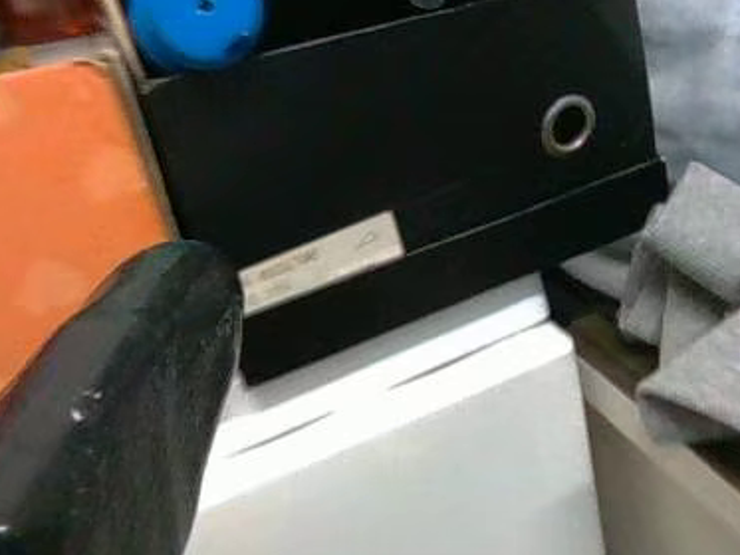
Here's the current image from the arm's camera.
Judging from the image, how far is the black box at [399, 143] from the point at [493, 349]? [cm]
Best guess: 10.5 centimeters.
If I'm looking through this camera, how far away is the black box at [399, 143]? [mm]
302 millimeters from the camera.
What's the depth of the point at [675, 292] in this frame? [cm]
Maybe 32.6 centimeters.
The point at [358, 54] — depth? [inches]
Close to 11.1 inches.
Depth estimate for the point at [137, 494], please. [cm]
I'd estimate 7.4 centimeters.
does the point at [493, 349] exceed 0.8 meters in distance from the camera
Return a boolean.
False
